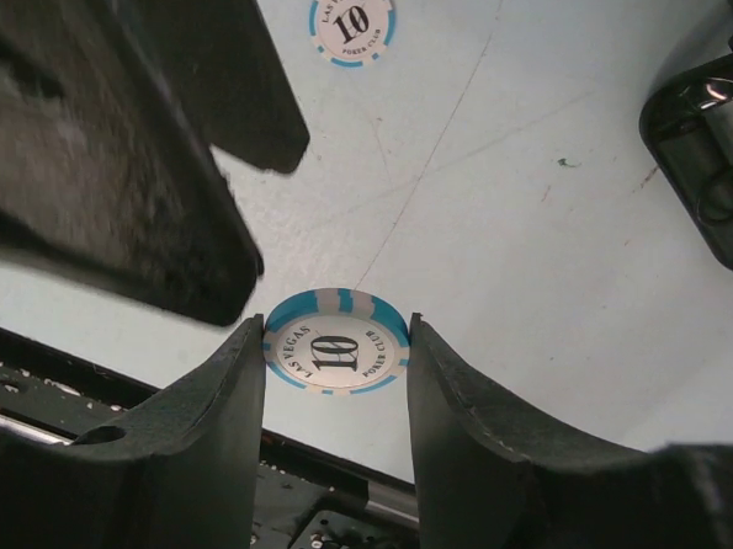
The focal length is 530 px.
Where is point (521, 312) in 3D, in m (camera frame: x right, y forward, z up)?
(0.095, 0.330, -0.023)

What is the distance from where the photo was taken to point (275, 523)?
415 millimetres

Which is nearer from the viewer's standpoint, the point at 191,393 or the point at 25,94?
the point at 25,94

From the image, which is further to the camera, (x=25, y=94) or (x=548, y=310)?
(x=548, y=310)

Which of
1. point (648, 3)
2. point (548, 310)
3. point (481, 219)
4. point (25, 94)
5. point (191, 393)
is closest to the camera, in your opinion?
point (25, 94)

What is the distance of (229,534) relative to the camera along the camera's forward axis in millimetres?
84

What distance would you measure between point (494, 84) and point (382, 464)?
0.272 metres

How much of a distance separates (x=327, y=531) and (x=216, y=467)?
385mm

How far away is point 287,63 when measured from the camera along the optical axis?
25.9 centimetres

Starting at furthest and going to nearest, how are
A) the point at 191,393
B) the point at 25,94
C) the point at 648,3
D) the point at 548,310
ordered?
the point at 548,310, the point at 648,3, the point at 191,393, the point at 25,94

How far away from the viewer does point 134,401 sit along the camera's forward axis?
0.361 metres

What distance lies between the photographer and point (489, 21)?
0.826 ft

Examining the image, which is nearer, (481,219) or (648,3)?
(648,3)

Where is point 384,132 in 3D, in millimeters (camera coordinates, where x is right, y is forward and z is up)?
(9, 276, 74)

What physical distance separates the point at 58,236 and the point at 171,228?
0.047 feet

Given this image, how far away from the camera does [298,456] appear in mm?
392

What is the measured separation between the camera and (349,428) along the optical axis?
375mm

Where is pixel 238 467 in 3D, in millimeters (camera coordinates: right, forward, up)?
(-21, 87, -32)

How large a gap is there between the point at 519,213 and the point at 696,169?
8.7 centimetres

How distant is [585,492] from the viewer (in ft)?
0.146

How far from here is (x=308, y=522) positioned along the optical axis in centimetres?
40.8

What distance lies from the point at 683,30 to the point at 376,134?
0.502 ft

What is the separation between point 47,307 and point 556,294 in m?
0.314
